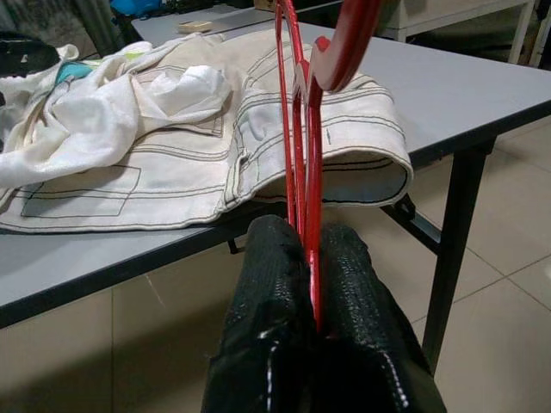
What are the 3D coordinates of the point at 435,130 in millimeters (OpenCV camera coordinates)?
(135, -62, 289)

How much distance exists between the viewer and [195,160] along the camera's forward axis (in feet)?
0.947

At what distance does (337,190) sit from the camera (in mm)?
228

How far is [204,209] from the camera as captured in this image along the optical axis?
0.764 feet

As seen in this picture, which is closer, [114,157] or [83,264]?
[83,264]

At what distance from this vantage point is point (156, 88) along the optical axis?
319mm

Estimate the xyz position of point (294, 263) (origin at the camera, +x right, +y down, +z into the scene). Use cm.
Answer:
(0.4, 1.2, 6.9)

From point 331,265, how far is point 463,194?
0.412m

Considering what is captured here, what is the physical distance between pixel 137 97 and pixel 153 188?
0.094m

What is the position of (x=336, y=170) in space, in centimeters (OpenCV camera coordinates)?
(3.9, -2.1, 21.8)

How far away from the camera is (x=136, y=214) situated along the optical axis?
243 mm

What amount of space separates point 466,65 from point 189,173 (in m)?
0.331

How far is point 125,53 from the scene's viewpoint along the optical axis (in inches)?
24.33

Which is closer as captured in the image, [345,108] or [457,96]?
[345,108]

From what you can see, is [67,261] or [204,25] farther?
[204,25]

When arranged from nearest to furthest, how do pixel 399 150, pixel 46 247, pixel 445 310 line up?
pixel 399 150 < pixel 46 247 < pixel 445 310

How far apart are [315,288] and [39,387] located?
3.662ft

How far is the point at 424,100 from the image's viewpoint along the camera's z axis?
0.333m

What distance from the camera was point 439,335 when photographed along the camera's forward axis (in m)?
0.592

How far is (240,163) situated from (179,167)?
0.218ft

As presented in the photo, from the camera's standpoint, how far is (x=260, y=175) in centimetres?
21.0

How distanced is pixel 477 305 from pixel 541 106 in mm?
726

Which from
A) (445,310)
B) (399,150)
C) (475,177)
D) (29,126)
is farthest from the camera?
(445,310)
